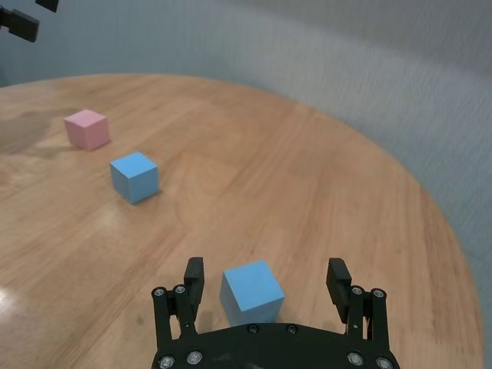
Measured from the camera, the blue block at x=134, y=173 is 0.259m away.
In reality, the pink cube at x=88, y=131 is 0.043m wide.
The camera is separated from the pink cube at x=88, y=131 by 0.313m.
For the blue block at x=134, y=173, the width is 0.042m.
